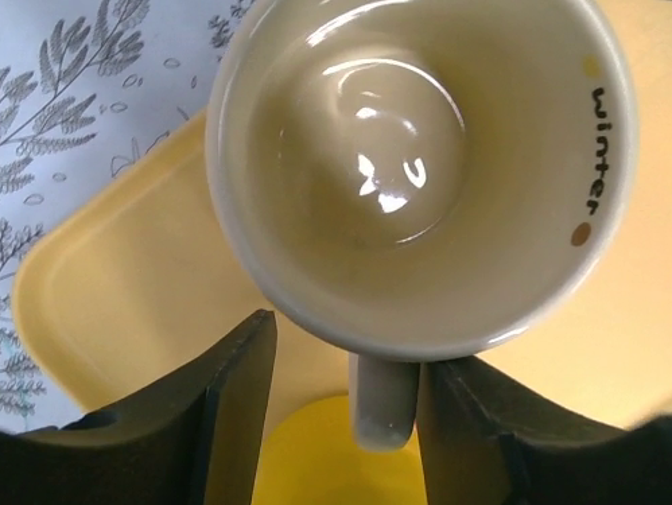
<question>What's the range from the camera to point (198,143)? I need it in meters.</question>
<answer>0.186 meters</answer>
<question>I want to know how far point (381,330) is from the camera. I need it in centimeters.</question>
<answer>10.4 centimeters</answer>
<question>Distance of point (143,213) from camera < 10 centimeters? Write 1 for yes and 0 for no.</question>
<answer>0</answer>
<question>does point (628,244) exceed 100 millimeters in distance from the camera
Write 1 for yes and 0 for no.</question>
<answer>1</answer>
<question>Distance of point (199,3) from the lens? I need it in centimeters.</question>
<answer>18.0 centimeters</answer>
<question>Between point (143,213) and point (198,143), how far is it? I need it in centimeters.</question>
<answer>3.4 centimeters</answer>
